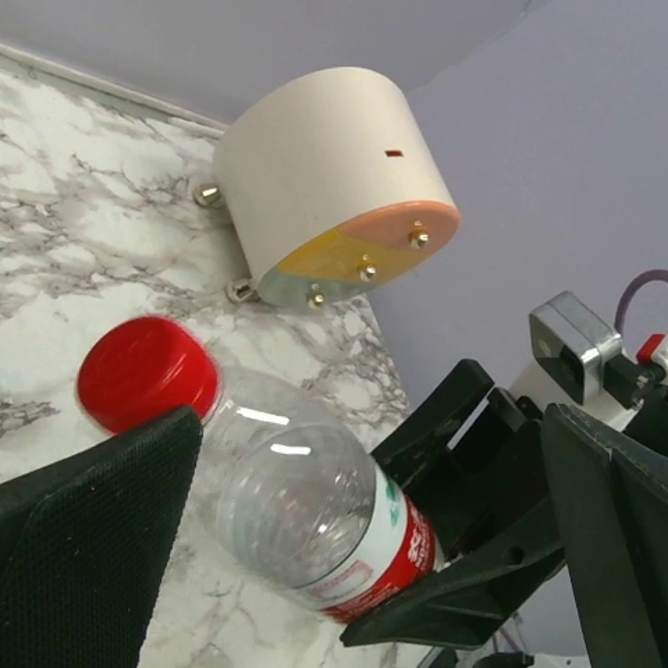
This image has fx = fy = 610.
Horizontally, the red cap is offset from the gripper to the left.
